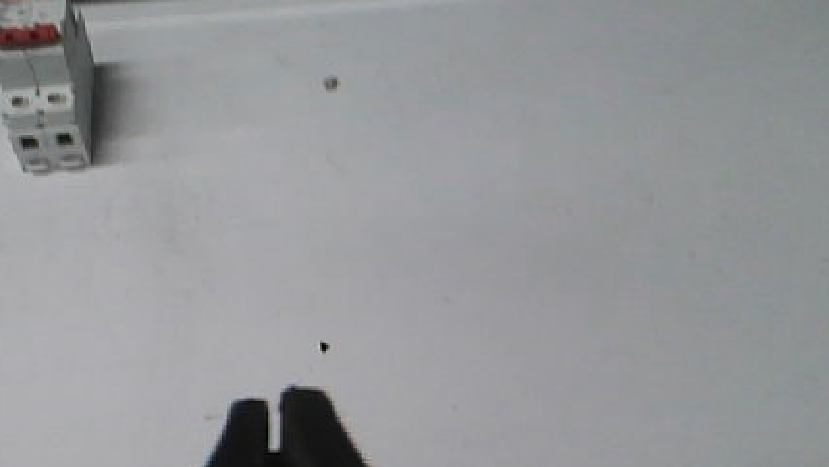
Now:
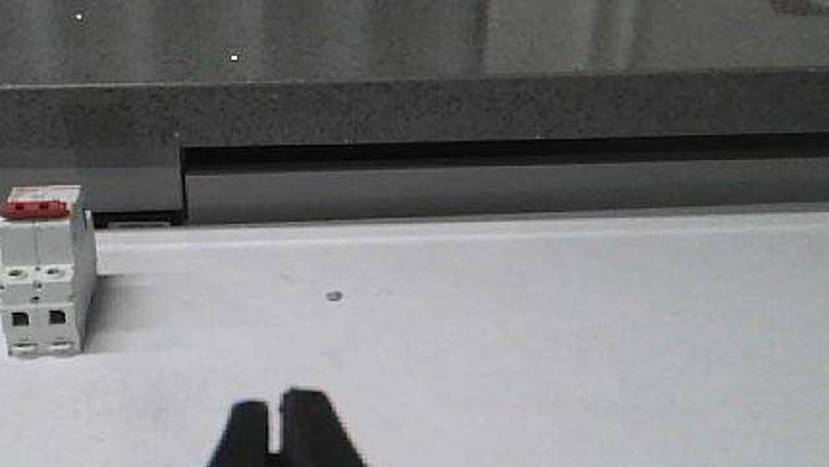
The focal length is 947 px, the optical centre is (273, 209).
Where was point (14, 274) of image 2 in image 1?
[16, 103]
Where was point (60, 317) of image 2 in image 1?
[67, 139]
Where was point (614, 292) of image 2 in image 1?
[606, 62]
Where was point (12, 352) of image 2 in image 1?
[26, 168]
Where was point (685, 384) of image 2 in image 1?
[662, 177]
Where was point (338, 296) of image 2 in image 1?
[334, 83]
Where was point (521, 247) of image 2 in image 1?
[518, 5]
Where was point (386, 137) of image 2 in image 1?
out of view
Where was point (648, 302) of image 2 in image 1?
[639, 73]
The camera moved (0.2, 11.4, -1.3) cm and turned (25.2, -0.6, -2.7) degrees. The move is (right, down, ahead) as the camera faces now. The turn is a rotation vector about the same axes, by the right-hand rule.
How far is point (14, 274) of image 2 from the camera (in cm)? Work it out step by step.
In image 1: (16, 103)
Lens distortion: small
Without the rotation = (16, 103) rotated by (-25.2, 0.6, 2.7) degrees = (10, 518)
Shift in y = 518 - 274 = 244 px
Pixels from centre = 518 - 209 = 309 px
Depth = (focal length · move down - pixels from centre · move ahead) / shift = (947 · 11.4 - 309 · (-1.3)) / 244 = (10795.8 - (-401.7)) / 244 = 11197.5 / 244 = 45.9 cm
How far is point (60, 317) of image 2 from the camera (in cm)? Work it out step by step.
In image 1: (67, 139)
Lens distortion: small
Without the rotation = (67, 139) rotated by (-25.2, 0.6, 2.7) degrees = (58, 561)
Shift in y = 561 - 317 = 244 px
Pixels from centre = 561 - 209 = 352 px
Depth = (focal length · move down - pixels from centre · move ahead) / shift = (947 · 11.4 - 352 · (-1.3)) / 244 = (10795.8 - (-457.6)) / 244 = 11253.4 / 244 = 46.1 cm
